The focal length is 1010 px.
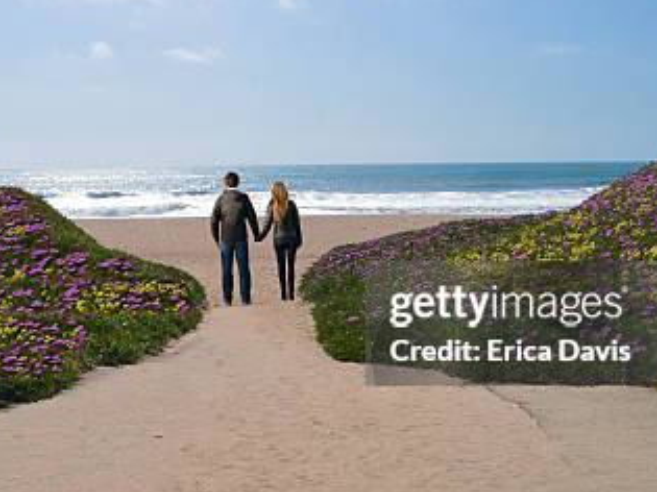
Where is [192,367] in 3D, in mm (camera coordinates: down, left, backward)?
(1988, 2216, -16457)

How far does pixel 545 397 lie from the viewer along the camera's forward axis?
14.5 meters

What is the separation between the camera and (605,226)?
22.1m

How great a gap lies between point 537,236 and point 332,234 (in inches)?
971

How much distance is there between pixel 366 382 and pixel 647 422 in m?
4.15

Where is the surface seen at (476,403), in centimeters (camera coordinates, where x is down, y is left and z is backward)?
(214, -200, -1410)

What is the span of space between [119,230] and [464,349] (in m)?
37.2

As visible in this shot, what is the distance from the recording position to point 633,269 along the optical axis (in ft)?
61.1

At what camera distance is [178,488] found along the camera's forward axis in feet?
33.3

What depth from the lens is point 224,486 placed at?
1021 cm

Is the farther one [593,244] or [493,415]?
[593,244]

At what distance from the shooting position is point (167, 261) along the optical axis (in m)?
35.9

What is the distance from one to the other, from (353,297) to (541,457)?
35.6 ft

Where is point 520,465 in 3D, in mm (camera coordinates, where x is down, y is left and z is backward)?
(2302, -2001, -10949)

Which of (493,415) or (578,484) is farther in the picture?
(493,415)

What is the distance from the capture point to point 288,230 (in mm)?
23835

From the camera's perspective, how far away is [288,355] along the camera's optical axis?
17496 millimetres

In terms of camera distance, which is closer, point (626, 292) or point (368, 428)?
point (368, 428)

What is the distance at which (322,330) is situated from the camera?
763 inches

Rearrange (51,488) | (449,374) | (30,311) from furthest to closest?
(30,311)
(449,374)
(51,488)

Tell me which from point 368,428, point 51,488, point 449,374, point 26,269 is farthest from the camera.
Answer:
point 26,269

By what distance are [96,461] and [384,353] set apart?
24.1 feet

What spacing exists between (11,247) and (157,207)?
5252 centimetres
